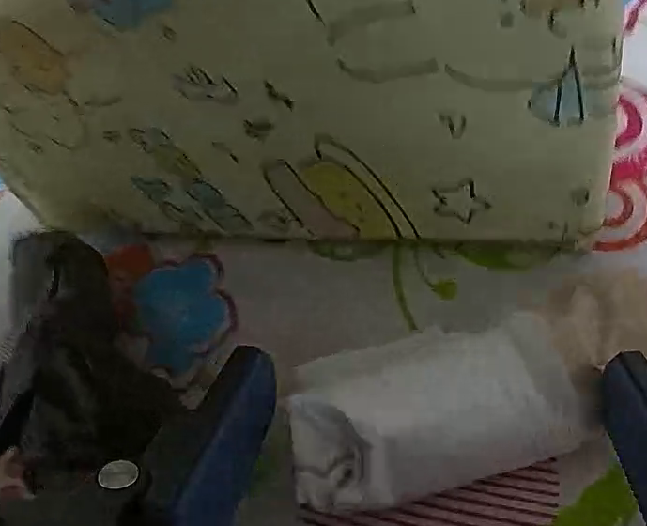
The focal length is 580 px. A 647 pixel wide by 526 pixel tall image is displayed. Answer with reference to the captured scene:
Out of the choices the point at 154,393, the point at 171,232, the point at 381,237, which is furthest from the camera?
the point at 171,232

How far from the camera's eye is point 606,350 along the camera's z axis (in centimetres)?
11.4

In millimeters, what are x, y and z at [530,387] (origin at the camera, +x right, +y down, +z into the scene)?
(41, 26, 111)

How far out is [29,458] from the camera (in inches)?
4.27

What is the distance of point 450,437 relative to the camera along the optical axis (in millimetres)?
109

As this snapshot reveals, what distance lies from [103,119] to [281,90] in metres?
0.05

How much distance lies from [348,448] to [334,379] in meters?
0.02

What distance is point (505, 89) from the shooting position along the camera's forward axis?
10.2 centimetres

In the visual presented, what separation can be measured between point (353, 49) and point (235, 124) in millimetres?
36

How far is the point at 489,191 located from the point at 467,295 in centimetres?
3.1

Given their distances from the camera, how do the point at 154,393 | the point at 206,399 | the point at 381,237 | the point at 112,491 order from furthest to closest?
the point at 381,237
the point at 154,393
the point at 206,399
the point at 112,491

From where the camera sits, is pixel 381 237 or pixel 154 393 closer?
pixel 154 393

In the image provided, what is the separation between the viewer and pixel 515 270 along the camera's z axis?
0.14 m

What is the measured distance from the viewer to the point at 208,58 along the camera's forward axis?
112mm

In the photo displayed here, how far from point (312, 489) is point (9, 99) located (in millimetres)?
124

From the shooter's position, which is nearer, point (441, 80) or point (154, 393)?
point (441, 80)

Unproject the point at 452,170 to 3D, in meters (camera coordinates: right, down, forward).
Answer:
(0.028, -0.020, 0.123)

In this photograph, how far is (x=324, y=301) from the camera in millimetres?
156

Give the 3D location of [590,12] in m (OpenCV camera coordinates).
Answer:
(0.044, -0.043, 0.084)

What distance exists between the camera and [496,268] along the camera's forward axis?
0.15 metres

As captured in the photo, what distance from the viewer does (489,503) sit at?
0.11 metres

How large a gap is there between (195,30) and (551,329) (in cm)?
9.7

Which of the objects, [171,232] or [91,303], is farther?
[171,232]
